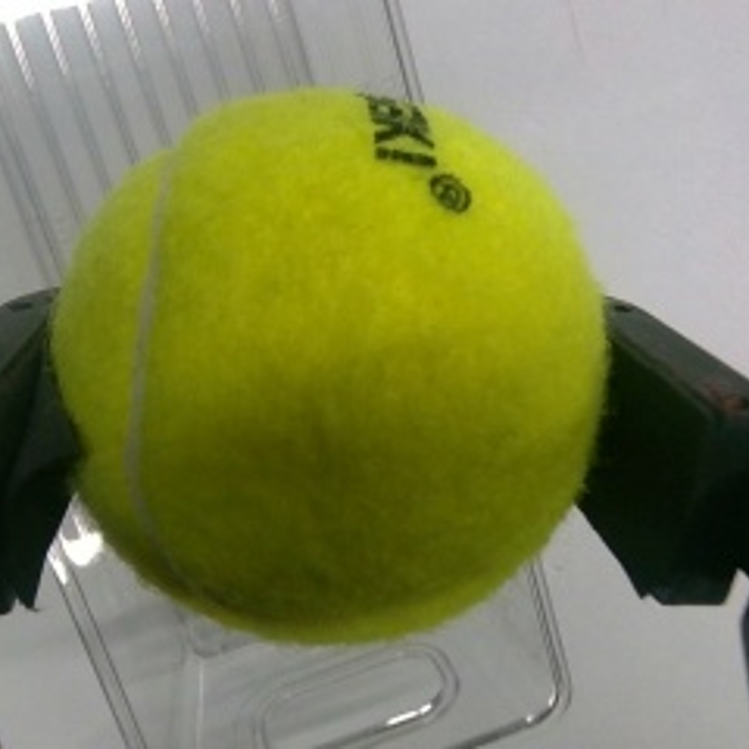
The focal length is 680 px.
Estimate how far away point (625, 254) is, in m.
0.219
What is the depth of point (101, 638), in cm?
22.0
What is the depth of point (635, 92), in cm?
20.9
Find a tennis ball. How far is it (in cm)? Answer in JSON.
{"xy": [326, 338], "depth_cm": 5.6}
